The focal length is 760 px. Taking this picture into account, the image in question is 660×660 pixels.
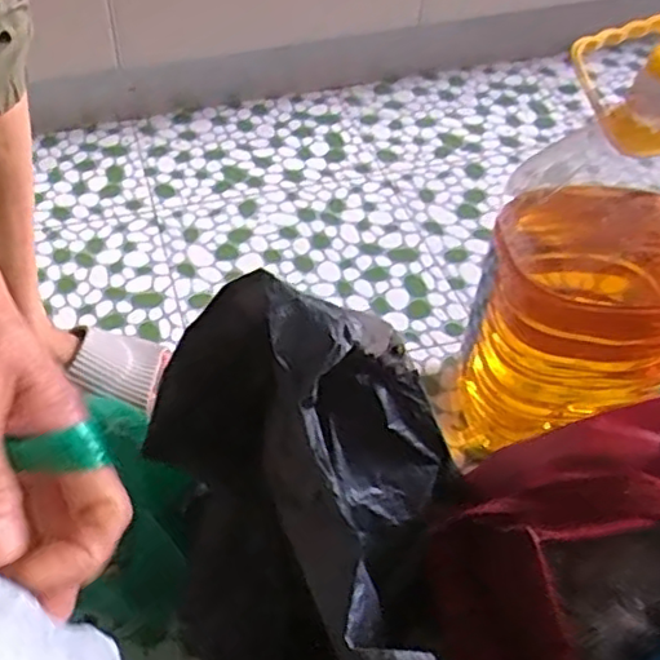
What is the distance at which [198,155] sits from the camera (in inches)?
41.84

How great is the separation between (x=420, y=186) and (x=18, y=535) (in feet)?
2.818

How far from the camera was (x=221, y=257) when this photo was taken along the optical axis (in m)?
0.911

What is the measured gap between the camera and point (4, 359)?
9.99 inches

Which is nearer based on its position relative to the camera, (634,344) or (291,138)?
(634,344)

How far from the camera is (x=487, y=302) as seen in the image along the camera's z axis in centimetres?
64.7

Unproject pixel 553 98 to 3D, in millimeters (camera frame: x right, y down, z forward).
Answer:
(331, -346, 1232)

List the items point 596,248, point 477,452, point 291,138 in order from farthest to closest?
point 291,138, point 477,452, point 596,248

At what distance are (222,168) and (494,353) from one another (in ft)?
1.734

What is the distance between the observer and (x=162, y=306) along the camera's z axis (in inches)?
33.22

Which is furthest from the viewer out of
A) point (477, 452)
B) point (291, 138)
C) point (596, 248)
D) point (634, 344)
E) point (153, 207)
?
point (291, 138)

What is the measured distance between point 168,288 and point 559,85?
725 millimetres

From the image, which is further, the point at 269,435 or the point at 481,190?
the point at 481,190

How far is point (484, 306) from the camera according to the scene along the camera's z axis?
25.80 inches

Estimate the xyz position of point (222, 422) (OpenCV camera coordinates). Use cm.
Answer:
(-4.5, 3.9, 31.1)

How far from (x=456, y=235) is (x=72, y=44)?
54.6 cm

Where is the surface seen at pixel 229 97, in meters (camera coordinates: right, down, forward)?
(-0.155, -0.349, 1.163)

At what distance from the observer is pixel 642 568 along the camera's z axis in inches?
17.05

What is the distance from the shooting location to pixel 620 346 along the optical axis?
0.593m

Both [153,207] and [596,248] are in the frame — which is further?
[153,207]

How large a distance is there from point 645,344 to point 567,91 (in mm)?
727

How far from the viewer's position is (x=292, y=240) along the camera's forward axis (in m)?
0.934

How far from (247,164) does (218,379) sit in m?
0.788
